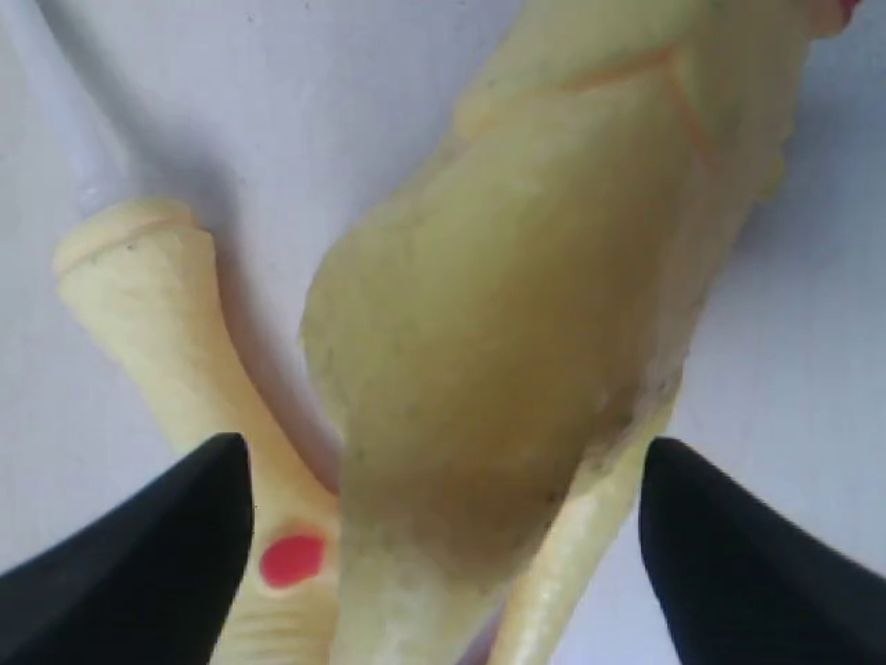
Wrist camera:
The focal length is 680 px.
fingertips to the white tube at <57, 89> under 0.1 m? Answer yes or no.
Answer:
no
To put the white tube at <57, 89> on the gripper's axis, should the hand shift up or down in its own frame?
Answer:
up
